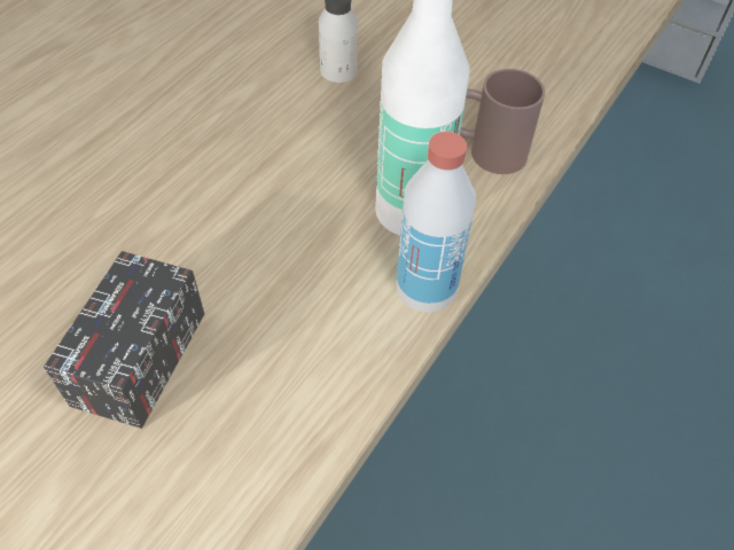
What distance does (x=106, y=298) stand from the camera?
0.629 meters

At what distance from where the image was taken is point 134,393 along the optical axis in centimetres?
60.2

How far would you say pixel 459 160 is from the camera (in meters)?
0.574

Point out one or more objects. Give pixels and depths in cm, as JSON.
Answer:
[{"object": "mug", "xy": [505, 124], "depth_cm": 76.7}, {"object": "bottle", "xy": [338, 41], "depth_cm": 86.3}, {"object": "box", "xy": [127, 339], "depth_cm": 60.6}]

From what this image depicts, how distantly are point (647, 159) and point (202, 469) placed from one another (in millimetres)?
1800

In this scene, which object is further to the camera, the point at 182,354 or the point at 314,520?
the point at 182,354

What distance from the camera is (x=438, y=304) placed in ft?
2.306

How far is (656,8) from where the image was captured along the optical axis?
3.369 feet

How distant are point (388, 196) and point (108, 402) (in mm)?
317

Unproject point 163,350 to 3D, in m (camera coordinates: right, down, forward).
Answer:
(-0.171, 0.063, 0.634)

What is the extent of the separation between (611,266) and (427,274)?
1.307 metres

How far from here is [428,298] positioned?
0.693m

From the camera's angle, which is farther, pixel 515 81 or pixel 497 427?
pixel 497 427

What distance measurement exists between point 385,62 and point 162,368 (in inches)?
12.72

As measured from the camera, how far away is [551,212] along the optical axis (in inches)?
76.59

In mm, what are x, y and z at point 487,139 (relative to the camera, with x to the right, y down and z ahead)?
(131, -147, 794)

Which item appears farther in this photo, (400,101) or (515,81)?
(515,81)

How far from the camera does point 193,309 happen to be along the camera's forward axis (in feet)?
2.211
